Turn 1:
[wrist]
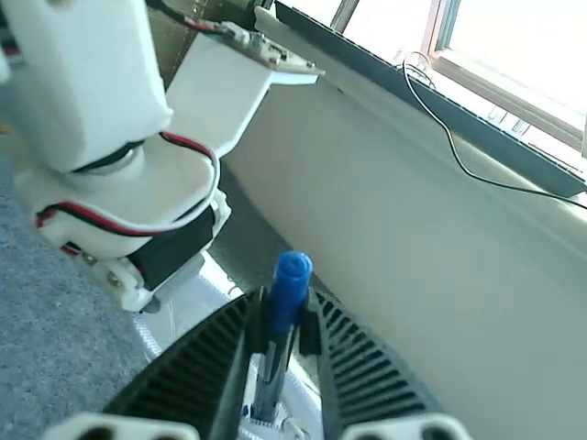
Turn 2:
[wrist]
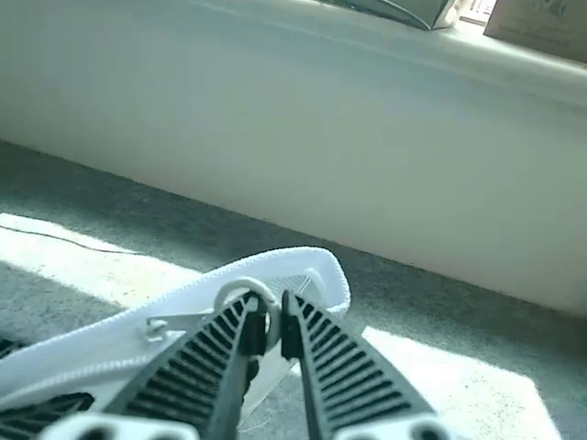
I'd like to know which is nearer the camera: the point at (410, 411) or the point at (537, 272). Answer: the point at (410, 411)
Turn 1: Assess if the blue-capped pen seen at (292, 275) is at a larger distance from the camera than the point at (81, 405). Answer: no
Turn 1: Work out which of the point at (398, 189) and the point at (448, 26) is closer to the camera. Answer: the point at (398, 189)
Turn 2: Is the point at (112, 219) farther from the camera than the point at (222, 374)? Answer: yes
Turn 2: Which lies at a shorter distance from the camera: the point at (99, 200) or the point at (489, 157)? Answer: the point at (489, 157)
